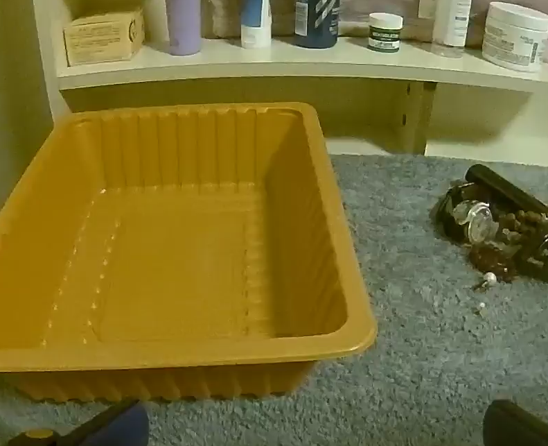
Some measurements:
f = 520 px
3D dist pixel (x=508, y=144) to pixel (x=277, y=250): 13.2 inches
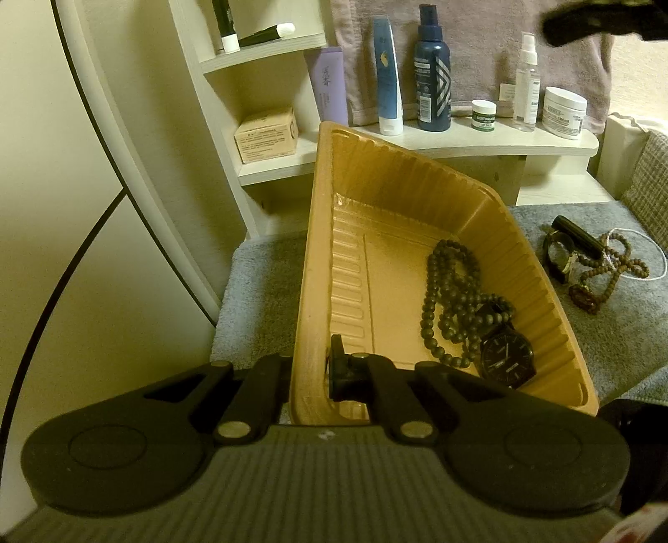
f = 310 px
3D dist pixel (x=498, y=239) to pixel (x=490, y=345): 5.0 inches
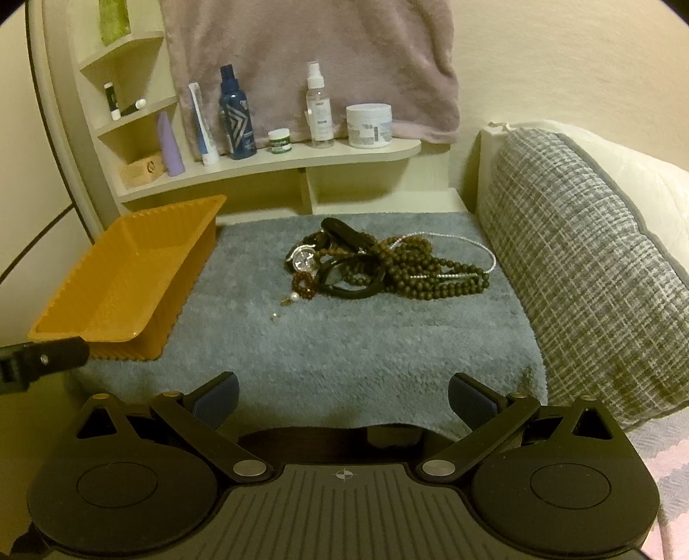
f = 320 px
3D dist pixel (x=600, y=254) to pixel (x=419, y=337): 7.5 inches
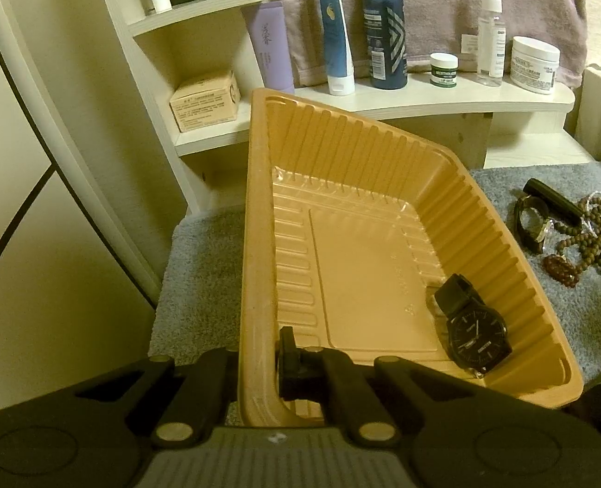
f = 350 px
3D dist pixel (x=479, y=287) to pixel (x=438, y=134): 9.6 inches
